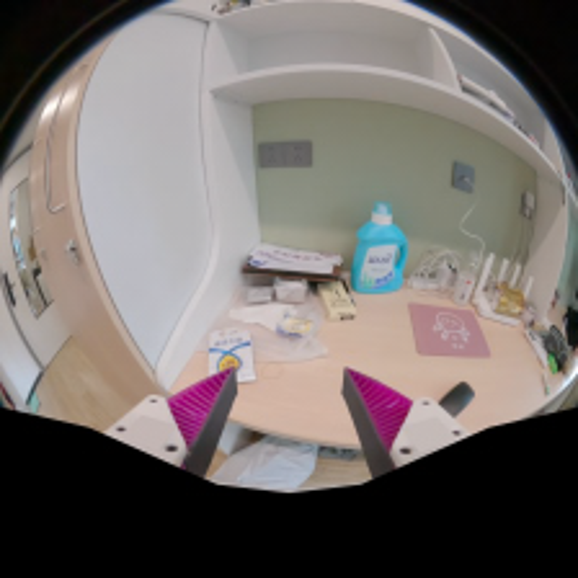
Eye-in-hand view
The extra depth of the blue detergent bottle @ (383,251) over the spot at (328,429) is 26 cm.
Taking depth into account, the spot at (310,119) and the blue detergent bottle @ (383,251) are 46 cm apart.
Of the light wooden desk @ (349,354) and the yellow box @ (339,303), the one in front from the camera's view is the light wooden desk.
